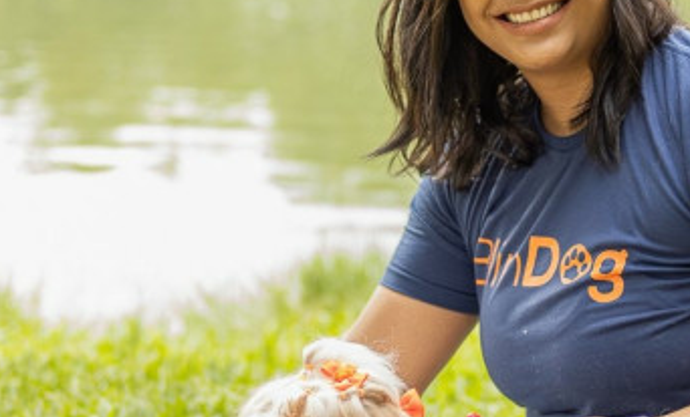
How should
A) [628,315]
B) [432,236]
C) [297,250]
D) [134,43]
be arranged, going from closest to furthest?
[628,315] < [432,236] < [297,250] < [134,43]

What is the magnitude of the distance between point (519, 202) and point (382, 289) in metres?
0.38

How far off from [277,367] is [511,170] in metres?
1.96

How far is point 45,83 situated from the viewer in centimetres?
938

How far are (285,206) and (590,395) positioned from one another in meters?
4.92

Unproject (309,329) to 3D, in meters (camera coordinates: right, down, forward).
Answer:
(-0.12, 0.42, 4.96)

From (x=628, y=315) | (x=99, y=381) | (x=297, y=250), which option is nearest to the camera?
(x=628, y=315)

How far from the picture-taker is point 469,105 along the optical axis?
2.54 m

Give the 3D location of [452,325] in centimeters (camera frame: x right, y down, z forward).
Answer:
(20, 22, 267)

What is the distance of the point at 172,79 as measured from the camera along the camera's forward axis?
9604 mm

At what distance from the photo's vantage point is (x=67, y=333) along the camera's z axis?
16.4 feet

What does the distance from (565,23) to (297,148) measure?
5.82m

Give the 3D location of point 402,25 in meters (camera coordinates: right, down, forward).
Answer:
(0.10, -0.33, 2.56)

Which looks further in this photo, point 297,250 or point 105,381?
point 297,250

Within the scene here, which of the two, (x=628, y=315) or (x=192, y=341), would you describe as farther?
(x=192, y=341)

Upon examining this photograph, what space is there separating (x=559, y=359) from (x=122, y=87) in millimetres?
7375

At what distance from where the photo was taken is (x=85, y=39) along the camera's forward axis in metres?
10.6

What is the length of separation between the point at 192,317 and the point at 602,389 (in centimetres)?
338

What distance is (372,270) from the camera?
19.2 ft

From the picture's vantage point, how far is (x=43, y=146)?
26.5 ft

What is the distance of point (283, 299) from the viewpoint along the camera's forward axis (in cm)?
565

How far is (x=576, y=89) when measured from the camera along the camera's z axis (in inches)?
93.4
